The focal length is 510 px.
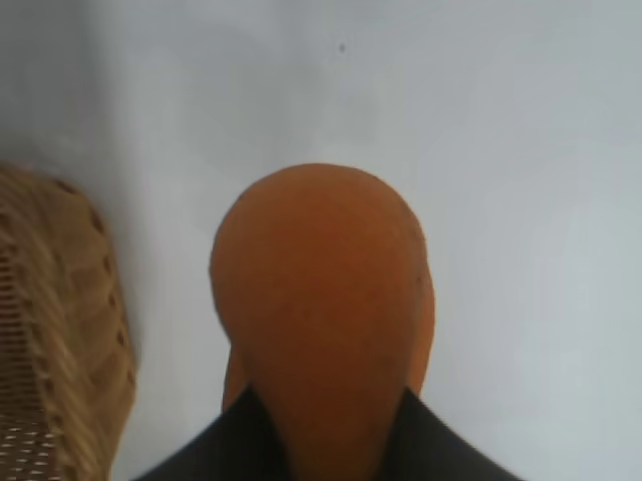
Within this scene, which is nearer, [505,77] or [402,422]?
[402,422]

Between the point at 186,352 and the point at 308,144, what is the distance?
0.446 ft

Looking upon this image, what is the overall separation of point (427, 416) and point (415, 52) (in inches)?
7.84

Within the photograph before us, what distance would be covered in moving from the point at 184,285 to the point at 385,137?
0.133 metres

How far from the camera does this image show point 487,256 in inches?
10.45

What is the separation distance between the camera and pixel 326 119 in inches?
9.99

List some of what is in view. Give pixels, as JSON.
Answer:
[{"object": "orange", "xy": [321, 302]}]

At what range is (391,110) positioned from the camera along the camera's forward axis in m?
0.251

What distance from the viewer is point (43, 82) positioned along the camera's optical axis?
261mm

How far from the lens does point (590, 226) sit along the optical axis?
260 millimetres

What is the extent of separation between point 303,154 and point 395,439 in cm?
19.7

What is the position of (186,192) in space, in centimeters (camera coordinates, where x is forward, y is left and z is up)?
(26.9, 7.3, 2.0)

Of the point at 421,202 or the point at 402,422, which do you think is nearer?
the point at 402,422

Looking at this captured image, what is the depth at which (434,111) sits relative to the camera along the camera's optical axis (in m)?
0.250

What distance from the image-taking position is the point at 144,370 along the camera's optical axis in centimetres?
29.7

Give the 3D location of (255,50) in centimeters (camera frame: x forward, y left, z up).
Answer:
(24.9, 3.4, 8.7)

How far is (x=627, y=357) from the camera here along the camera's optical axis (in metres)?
0.274
